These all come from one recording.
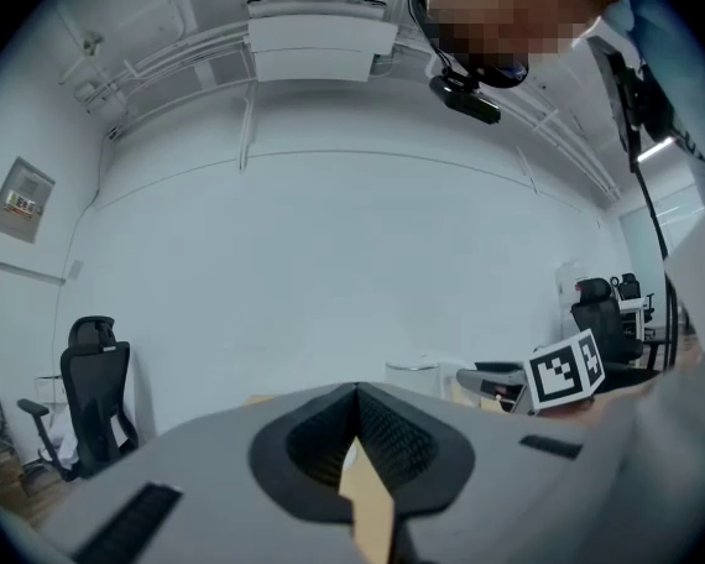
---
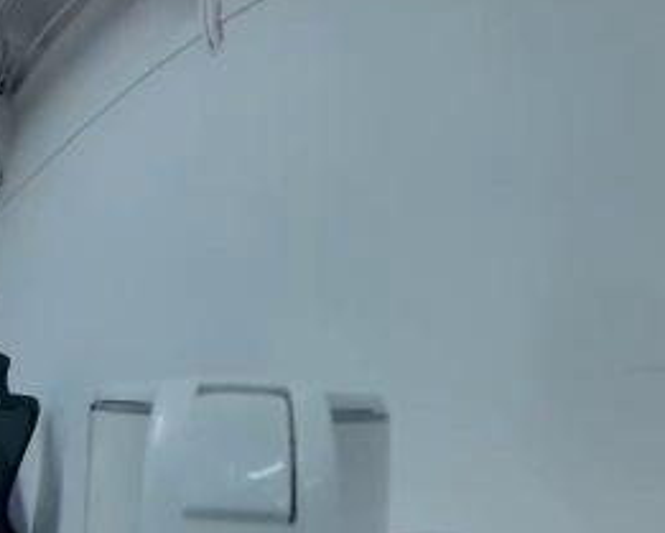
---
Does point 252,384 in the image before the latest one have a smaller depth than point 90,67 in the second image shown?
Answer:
Yep.
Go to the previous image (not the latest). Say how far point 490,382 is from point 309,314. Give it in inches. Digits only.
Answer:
29.7
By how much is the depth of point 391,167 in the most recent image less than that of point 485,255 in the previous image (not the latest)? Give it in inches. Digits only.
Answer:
13.4
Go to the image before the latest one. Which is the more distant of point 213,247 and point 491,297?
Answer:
point 491,297
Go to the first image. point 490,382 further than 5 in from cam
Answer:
Yep.
